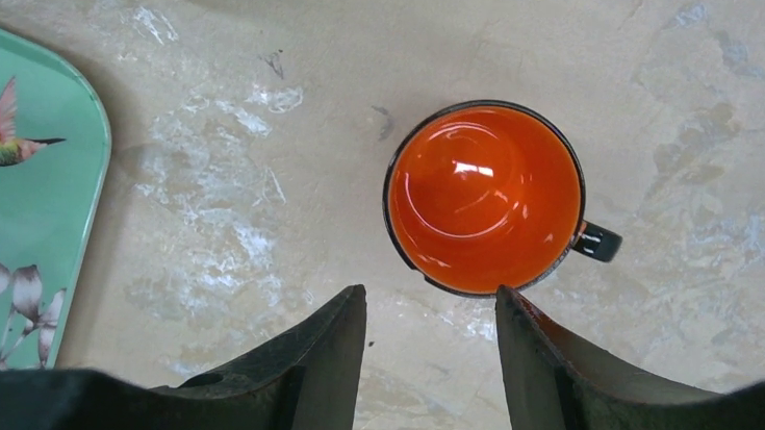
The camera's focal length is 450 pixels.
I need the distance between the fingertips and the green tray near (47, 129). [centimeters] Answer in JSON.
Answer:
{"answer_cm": 25.7}
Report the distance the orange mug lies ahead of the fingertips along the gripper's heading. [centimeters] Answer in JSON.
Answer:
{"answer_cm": 13.5}
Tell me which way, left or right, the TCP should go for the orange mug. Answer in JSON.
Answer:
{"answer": "right"}
